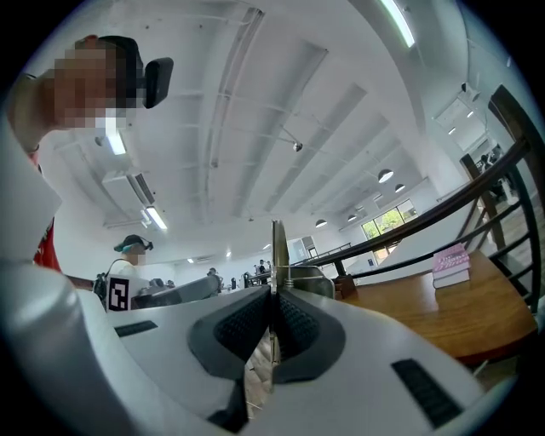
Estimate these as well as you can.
So how far away from us is pixel <358, 140> in this picture?
[a] 1.66 m
[b] 3.20 m
b
Please report the distance between the lens and pixel <178, 163>.
[a] 2.23 m
[b] 7.55 m
[c] 4.10 m
a
Tell me: pixel <227, 169> or pixel <356, 155>, which is nearer the camera?
[a] pixel <227, 169>
[b] pixel <356, 155>
a
As seen in the photo, which lies farther from the camera: pixel <309, 126> or pixel <375, 139>?
[a] pixel <375, 139>
[b] pixel <309, 126>
a
Please estimate how far pixel <358, 140> lies from pixel <351, 141>.
[a] 0.18 m
[b] 0.11 m
[c] 0.31 m
c
Tell me the distance between the camera and pixel <351, 141>.
[a] 1.80 m
[b] 1.00 m
[c] 3.23 m
c
